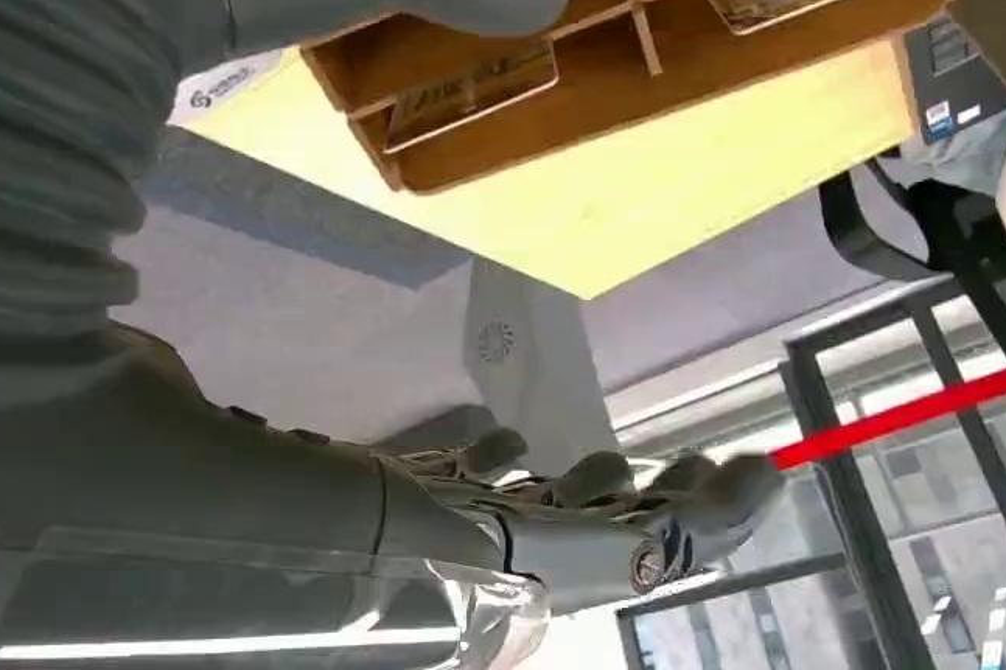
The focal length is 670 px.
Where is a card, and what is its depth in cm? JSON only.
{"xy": [447, 103], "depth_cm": 20.5}
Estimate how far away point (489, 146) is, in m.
0.240
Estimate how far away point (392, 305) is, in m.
2.186
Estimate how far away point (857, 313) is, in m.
3.191
